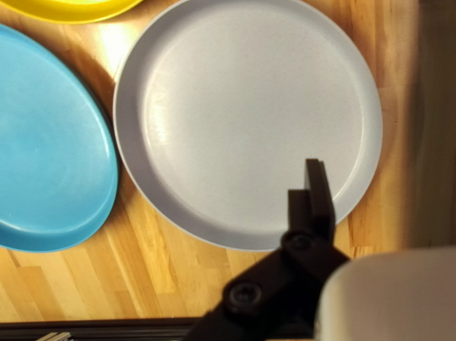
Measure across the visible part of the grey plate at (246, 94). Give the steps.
True size ≈ 24.9 cm
Edge pixels: (115, 125), (381, 125)
Apparent size = 381 − 115 = 266 px
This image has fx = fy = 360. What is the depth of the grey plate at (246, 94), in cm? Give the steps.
Depth = focal length × true size / apparent size = 360 × 24.9 / 266 = 33.7 cm
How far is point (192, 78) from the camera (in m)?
0.33
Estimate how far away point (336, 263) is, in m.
0.10
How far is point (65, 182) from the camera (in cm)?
39.6
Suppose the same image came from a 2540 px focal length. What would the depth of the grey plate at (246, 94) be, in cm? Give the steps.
Depth = focal length × true size / apparent size = 2540 × 24.9 / 266 = 237.8 cm
